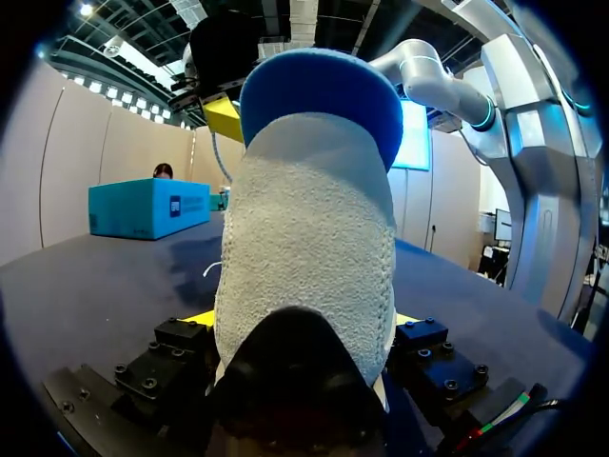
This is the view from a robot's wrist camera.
The z-distance from the camera to the surface at (x=254, y=152) is 8 cm.
Out of the surface at (x=229, y=270) and the surface at (x=239, y=155), closest to the camera is the surface at (x=229, y=270).
Between the surface at (x=239, y=155) and the surface at (x=471, y=178), the distance is 312 cm.
Along the camera's viewing axis, the surface at (x=232, y=280) is 7 cm out.
The distance from the camera to the surface at (x=453, y=175) is 196 cm.
The direct distance between the surface at (x=232, y=280) and the surface at (x=441, y=190) works out to 266 cm.
